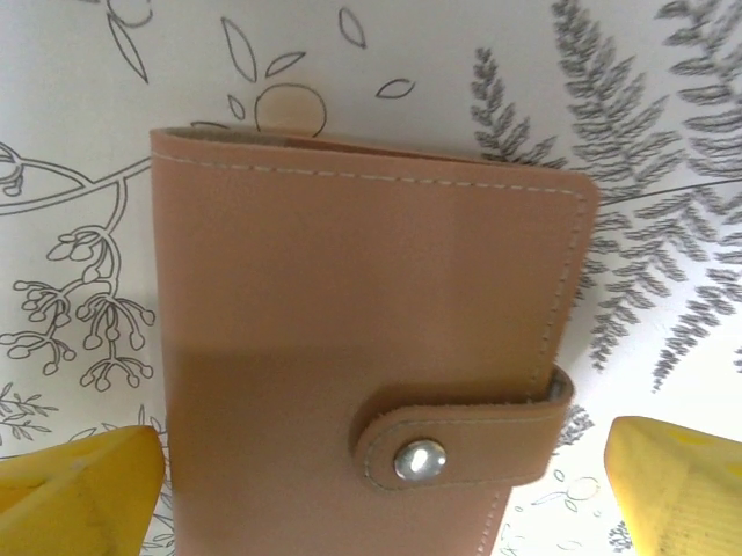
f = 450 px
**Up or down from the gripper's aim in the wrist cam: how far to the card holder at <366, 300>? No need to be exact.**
up 4cm

